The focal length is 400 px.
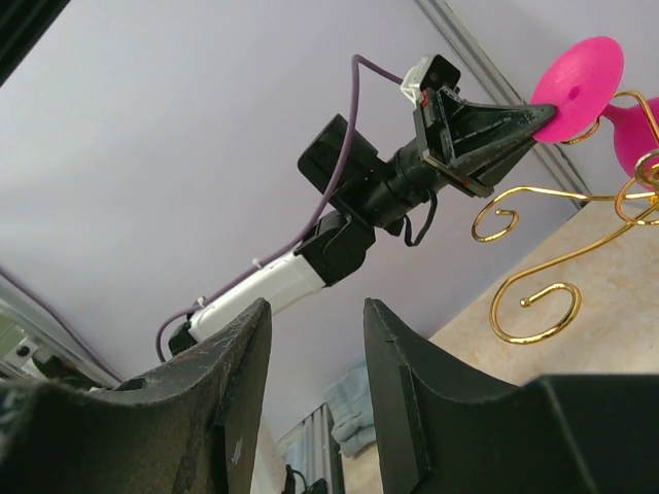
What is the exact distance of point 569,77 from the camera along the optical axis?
28.4 cm

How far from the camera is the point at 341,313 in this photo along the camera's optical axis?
0.901m

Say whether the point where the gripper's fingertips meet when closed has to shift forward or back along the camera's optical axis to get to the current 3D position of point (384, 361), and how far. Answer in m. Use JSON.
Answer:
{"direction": "back", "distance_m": 0.051}

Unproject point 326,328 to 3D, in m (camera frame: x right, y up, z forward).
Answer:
(-0.006, -0.177, 0.911)

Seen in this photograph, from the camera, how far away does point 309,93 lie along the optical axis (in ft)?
2.477

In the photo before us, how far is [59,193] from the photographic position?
0.793 m

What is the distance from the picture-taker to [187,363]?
0.087 meters

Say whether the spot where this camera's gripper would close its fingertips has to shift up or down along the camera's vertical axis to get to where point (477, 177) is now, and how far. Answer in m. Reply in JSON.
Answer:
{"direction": "up", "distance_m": 0.083}

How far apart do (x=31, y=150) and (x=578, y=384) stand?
0.964m

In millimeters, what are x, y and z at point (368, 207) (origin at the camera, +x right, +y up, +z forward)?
(41, 45, 427)

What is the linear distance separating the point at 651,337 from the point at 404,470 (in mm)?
586

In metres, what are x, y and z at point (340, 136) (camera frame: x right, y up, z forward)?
(0.011, 0.113, 0.400)

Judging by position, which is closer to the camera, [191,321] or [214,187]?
[191,321]

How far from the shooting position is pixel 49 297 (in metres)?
0.860

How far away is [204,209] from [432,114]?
571mm

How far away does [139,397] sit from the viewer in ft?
0.207

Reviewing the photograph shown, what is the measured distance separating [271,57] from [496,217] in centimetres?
54.9

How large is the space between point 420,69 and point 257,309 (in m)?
0.362

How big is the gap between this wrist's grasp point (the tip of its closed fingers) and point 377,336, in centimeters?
4.3

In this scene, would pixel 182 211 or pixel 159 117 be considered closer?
pixel 159 117

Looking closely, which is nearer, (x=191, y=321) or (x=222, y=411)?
(x=222, y=411)

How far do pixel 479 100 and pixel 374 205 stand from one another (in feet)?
1.603

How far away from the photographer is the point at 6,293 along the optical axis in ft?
2.746

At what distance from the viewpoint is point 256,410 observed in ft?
0.373

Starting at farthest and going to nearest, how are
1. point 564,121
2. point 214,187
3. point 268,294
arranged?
point 214,187
point 268,294
point 564,121

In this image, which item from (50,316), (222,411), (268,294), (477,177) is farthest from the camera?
(50,316)

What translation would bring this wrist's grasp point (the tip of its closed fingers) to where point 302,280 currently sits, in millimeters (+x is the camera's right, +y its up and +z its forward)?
(-27, -14, 305)
